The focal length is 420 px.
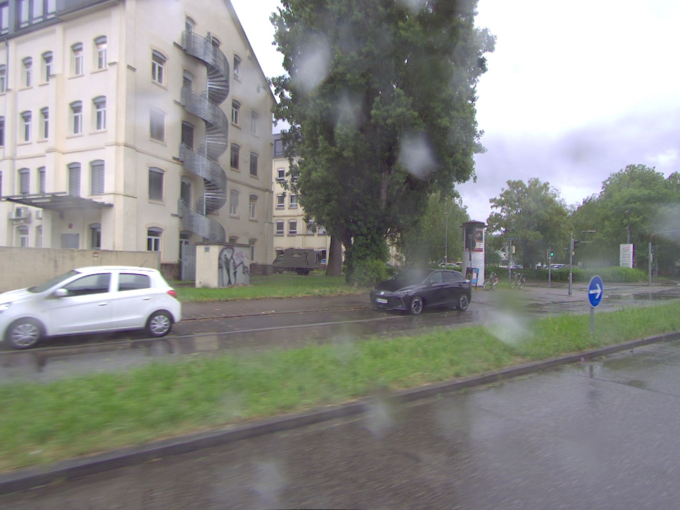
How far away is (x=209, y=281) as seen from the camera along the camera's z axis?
833 inches

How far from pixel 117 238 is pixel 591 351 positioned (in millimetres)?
23929

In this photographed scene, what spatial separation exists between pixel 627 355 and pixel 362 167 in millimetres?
14567

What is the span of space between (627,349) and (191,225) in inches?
983

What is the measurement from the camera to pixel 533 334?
7569 millimetres

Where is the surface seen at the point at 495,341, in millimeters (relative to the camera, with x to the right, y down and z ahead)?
(2612, 1400, 7184)

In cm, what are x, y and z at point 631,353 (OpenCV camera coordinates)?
(522, 170, 779)

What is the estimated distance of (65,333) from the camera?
8.42 metres

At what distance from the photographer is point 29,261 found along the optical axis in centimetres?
1657

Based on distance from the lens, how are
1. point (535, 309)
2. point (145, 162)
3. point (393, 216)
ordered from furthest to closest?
point (145, 162) → point (393, 216) → point (535, 309)

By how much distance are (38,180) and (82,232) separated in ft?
18.9

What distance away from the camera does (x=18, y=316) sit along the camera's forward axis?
7.39m

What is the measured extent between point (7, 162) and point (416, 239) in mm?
28586

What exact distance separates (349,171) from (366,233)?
3.23 m

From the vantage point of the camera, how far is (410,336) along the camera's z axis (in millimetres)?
7461

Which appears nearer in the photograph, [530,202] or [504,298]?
[504,298]

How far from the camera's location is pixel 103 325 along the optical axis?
835cm

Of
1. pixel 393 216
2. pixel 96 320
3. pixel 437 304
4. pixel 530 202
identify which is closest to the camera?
pixel 96 320

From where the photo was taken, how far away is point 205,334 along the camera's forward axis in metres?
21.0

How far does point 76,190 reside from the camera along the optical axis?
25528 millimetres

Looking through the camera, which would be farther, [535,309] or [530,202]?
[530,202]

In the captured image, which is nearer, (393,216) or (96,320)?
(96,320)

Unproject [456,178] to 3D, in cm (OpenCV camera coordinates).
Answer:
(521, -330, 1920)
